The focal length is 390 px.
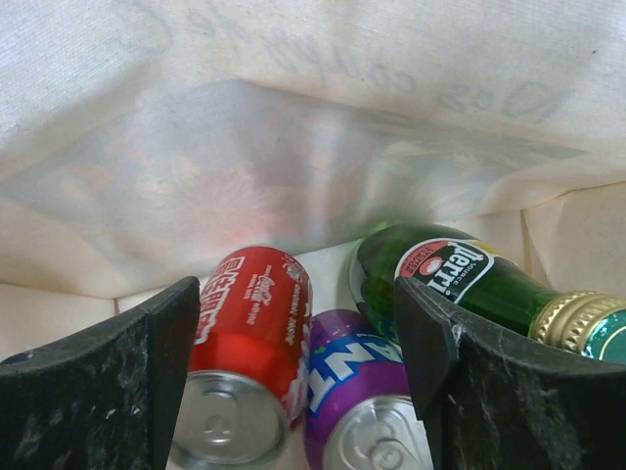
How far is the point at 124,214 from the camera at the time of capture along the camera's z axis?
0.183 meters

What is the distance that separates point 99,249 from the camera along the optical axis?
0.649 ft

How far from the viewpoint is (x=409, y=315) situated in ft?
0.417

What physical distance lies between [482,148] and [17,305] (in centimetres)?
23.4

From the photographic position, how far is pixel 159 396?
107mm

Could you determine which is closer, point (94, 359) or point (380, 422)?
point (94, 359)

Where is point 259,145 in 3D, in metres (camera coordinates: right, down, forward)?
(-0.024, -0.040, 0.167)

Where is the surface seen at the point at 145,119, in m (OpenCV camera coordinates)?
(-0.061, -0.042, 0.138)

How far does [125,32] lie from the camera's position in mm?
104

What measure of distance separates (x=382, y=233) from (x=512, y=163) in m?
0.075

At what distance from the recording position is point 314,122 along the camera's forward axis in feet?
0.519

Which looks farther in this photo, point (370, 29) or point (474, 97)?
point (474, 97)

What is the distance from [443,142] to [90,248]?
0.591ft

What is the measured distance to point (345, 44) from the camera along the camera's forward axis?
11.6 centimetres

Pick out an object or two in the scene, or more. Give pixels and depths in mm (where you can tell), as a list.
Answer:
- canvas walls (294,98): 143 mm
- red cola can (249,324): 149 mm
- green glass bottle (440,275)
- purple soda can (357,393): 153 mm

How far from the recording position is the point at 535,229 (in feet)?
0.837

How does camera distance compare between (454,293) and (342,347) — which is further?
(342,347)

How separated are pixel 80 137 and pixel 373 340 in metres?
0.146
